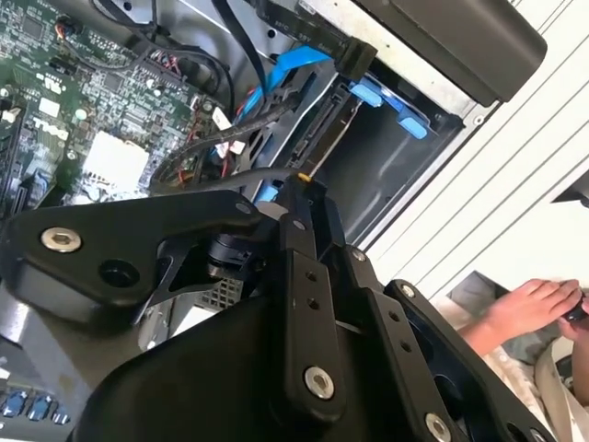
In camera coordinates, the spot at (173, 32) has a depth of 27.9 centimetres.
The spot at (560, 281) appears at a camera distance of 68.6 centimetres.
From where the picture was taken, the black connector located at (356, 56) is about 13.2 centimetres away.
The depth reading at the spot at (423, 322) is 10.7 centimetres.
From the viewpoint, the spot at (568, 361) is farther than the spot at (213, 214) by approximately 71.9 centimetres.
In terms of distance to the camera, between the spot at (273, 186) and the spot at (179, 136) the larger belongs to the spot at (179, 136).
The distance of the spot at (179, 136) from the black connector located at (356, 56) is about 22.4 centimetres.
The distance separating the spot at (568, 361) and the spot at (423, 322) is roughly 97.4 centimetres.
